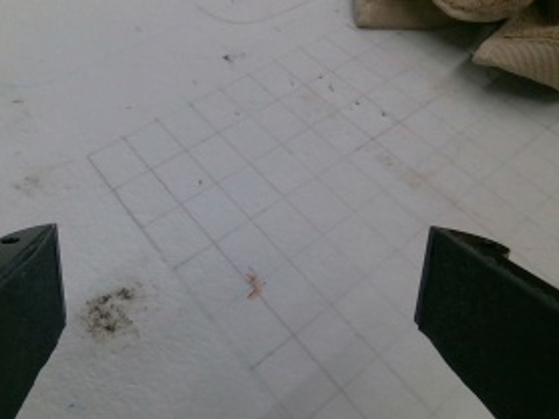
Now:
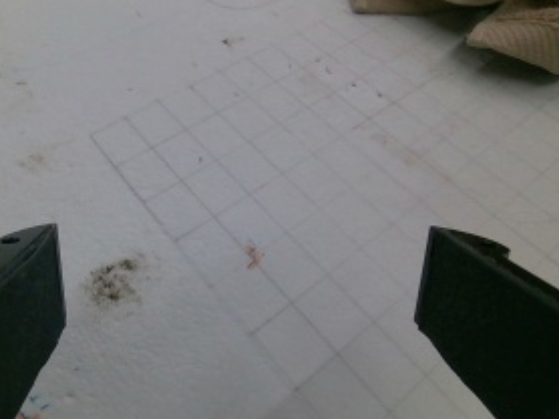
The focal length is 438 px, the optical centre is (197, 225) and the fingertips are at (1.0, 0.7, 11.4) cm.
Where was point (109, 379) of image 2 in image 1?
[105, 417]
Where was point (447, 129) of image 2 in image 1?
[453, 150]
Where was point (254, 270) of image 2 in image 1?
[255, 301]
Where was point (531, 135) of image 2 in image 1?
[539, 157]
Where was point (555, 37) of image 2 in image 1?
out of view
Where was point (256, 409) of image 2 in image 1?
out of view
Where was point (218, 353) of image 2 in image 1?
[217, 389]
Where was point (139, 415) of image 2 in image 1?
out of view
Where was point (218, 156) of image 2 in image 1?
[218, 178]
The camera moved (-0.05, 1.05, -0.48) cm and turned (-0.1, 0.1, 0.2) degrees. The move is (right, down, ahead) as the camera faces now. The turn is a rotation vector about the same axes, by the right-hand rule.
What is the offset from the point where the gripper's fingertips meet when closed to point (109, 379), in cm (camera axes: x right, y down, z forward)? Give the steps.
Same point in image 1: (105, 417)
Lens distortion: small
Corrected for the turn = (105, 417) rotated by (0.1, -0.1, -0.2) degrees = (105, 416)
Shift in y = 416 - 379 = 37 px
Pixels from centre = 416 - 225 = 191 px
Depth = (focal length * move down - pixels from centre * move ahead) / shift = (438 * 1.05 - 191 * (-0.48)) / 37 = (459.9 - (-91.68)) / 37 = 551.58 / 37 = 14.9 cm
Right of the camera = (x - centre x) * depth / focal length = (109 - 197) * 14.9 / 438 = -3.0 cm
Down from the camera = (y - centre y) * depth / focal length = (379 - 225) * 14.9 / 438 = 5.2 cm
Offset = (right, down, depth) - fingertips = (-3.0, 5.2, 14.9) - (1.0, 0.7, 11.4) = (-4.0, 4.5, 3.5) cm
Between the fingers? no
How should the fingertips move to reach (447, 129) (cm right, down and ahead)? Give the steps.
Same point in image 1: (453, 150)
Lens distortion: small
Corrected for the turn = (453, 150) rotated by (0.1, -0.1, -0.2) degrees = (452, 148)
Shift in y = 148 - 129 = 19 px
Pixels from centre = 148 - 225 = -77 px
Depth = (focal length * move down - pixels from centre * move ahead) / shift = (438 * 1.05 - (-77) * (-0.48)) / 19 = (459.9 - 36.96) / 19 = 422.94 / 19 = 22.3 cm
Right of the camera: about 12.9 cm
Down from the camera: about -5.0 cm
Offset = (right, down, depth) - fingertips = (12.9, -5.0, 22.3) - (1.0, 0.7, 11.4) = (11.9, -5.7, 10.9) cm
Between the fingers? no
